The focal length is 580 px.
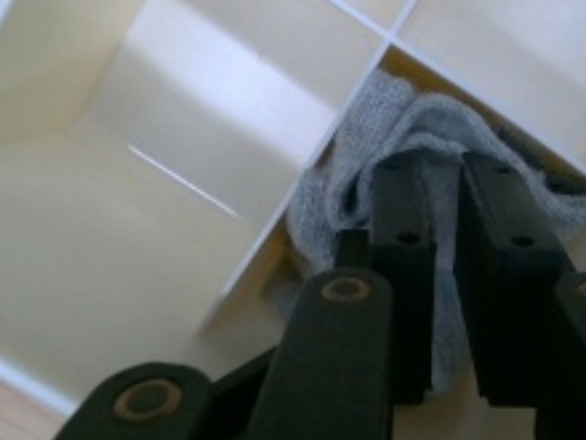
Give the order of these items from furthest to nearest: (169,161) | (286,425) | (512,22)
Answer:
(169,161) → (512,22) → (286,425)

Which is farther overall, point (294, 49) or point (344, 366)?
point (294, 49)

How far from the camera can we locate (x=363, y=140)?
94 millimetres

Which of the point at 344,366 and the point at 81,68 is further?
the point at 81,68

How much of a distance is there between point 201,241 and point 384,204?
0.235 feet

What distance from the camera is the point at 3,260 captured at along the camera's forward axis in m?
0.103

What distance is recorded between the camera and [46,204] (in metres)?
0.124

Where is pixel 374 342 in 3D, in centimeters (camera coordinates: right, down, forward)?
(0.9, 1.3, 6.1)

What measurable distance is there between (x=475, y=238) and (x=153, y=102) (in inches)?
3.87

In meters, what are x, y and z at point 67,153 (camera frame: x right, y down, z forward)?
(-0.052, -0.016, 0.145)

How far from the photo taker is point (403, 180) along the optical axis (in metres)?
0.089

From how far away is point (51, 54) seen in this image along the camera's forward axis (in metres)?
0.125

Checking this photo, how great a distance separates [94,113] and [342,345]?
0.115 m

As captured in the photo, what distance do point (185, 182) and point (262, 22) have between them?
45mm

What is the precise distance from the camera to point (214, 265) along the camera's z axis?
0.459 ft

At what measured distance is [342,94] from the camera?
0.143 meters

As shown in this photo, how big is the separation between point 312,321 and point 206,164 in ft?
0.307

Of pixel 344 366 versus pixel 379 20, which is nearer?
pixel 344 366

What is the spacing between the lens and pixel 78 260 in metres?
0.115

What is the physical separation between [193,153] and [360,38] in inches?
2.03

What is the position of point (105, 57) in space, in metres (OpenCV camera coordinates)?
(-0.044, -0.040, 0.147)

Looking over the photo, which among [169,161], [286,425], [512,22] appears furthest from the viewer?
[169,161]

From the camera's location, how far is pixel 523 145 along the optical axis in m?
0.099
